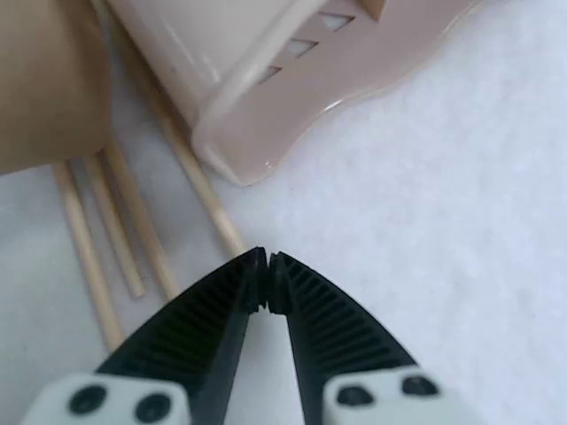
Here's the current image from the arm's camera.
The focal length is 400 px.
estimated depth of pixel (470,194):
5.4 inches
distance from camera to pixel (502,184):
5.3 inches
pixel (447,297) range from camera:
5.3 inches
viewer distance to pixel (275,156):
5.5 inches
